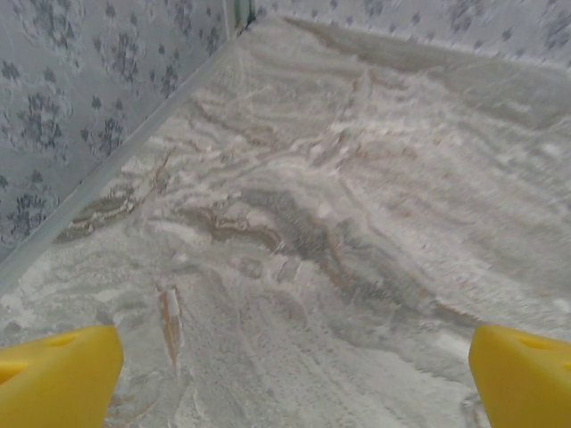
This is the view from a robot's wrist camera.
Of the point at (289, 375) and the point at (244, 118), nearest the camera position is the point at (289, 375).
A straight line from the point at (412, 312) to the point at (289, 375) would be 3.6 inches long.
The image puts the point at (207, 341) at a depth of 8.5 inches.
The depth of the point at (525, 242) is 10.5 inches.
